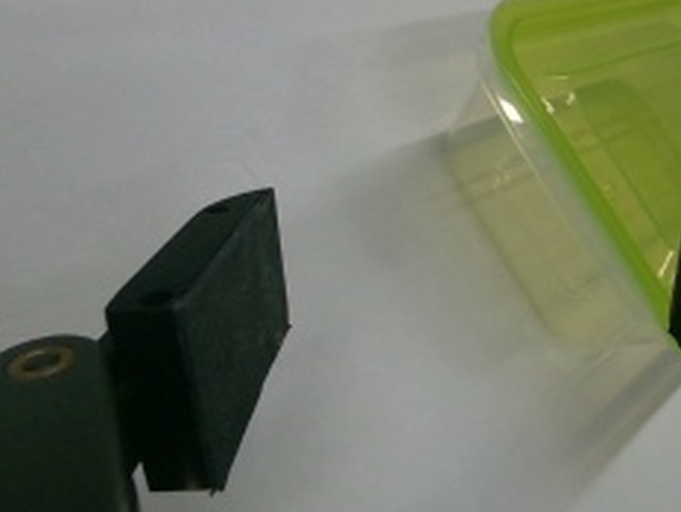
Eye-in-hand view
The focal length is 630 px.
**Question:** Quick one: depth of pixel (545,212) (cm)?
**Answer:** 20.1 cm

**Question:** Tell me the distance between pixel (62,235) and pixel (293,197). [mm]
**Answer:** 56 mm

